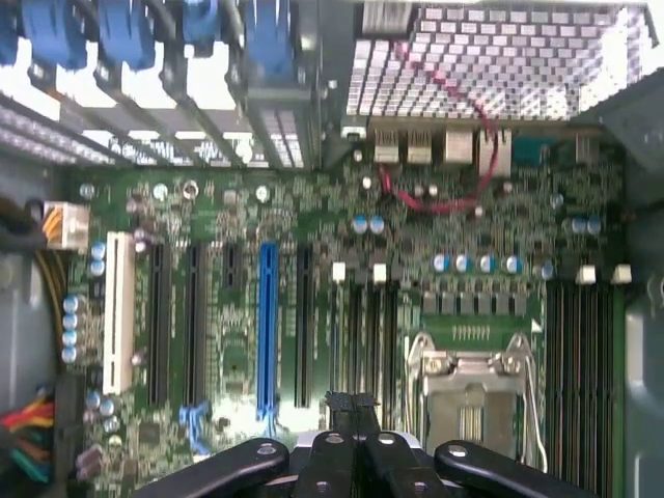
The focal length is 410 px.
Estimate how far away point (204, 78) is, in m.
0.129
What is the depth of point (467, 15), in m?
0.118
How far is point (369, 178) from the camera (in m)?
0.238
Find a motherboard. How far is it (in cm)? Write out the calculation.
Pixel: (239, 295)
Opposite edges: (67, 313), (619, 312)
Size in pixels = √((619 - 67)² + (313 - 312)²) = 552 px
Real size ≈ 31.6 cm
Depth = focal length × real size / size in pixels = 410 × 31.6 / 552 = 23.5 cm
